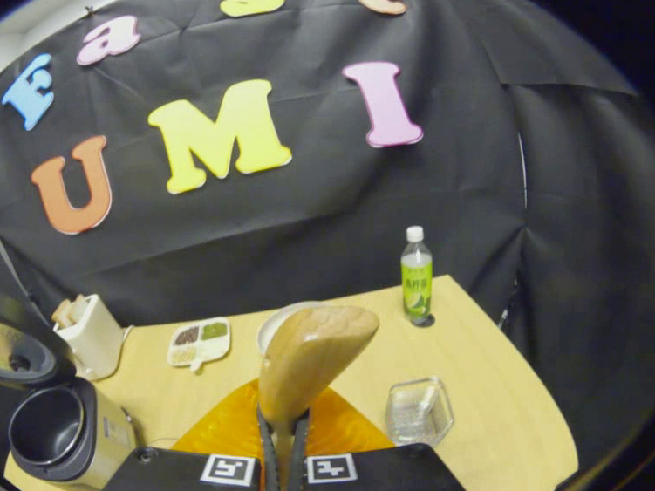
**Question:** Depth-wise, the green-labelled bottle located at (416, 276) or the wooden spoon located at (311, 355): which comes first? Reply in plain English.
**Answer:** That would be the wooden spoon.

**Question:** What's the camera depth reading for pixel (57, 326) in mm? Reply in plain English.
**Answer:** 409 millimeters or so.

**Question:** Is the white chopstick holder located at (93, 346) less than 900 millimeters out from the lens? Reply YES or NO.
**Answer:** YES

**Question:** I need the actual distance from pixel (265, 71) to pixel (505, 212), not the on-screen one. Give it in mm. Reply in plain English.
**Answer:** 905 millimeters

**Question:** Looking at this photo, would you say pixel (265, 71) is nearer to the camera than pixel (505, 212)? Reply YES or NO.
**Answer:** YES

